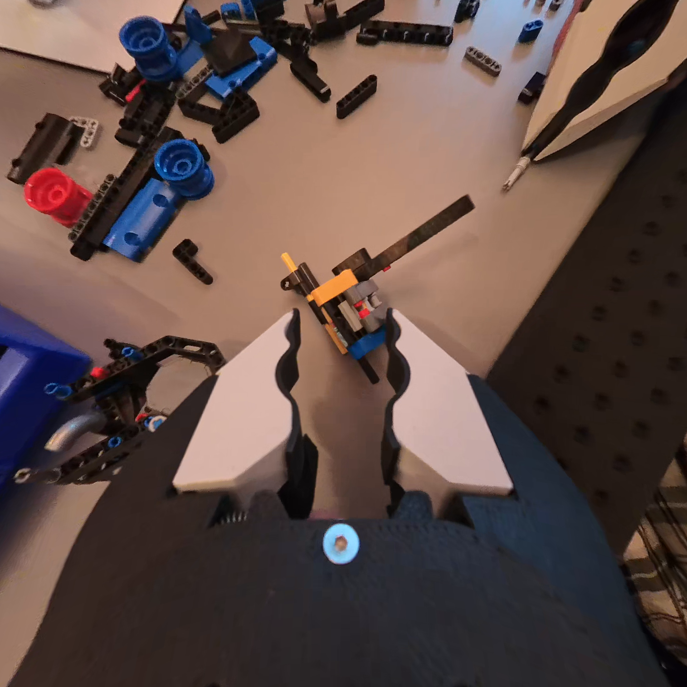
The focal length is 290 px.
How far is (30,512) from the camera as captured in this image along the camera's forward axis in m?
0.17

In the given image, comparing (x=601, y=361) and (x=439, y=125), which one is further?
(x=439, y=125)

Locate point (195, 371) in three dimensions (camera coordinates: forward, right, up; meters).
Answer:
(0.151, -0.078, -0.015)

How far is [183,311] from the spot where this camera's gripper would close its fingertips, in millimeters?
114

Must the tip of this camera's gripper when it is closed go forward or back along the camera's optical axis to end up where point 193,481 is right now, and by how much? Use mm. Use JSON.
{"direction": "back", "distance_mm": 89}

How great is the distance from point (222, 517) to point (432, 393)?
61 millimetres

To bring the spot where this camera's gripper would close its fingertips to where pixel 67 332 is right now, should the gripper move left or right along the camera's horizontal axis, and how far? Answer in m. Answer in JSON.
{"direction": "left", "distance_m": 0.182}

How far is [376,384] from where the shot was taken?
0.18 m

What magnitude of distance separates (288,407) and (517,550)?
2.28 inches

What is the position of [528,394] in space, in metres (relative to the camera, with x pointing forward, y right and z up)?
(0.160, 0.103, -0.028)

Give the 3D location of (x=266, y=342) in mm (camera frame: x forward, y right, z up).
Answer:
(108, -29, 0)

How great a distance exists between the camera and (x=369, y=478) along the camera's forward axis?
171 millimetres

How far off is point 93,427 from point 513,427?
0.16 meters

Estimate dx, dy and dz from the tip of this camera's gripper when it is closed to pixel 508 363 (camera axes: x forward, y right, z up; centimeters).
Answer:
(2.0, 9.8, -2.7)

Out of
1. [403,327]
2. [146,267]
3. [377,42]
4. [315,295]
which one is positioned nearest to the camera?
[403,327]

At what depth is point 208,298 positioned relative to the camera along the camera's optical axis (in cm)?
19.3

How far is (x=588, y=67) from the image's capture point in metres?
0.17

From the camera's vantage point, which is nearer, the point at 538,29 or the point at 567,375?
the point at 567,375

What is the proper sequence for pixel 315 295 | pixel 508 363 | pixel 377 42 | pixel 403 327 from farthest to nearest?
pixel 377 42 → pixel 508 363 → pixel 315 295 → pixel 403 327

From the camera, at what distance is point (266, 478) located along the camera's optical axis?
0.07 meters

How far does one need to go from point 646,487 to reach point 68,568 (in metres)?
0.23

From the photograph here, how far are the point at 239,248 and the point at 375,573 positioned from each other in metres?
0.20

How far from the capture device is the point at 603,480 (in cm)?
14.9

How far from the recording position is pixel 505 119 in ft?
0.70

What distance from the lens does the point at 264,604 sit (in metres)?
0.04

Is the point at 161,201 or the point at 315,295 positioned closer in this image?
the point at 315,295

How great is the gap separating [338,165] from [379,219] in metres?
0.05
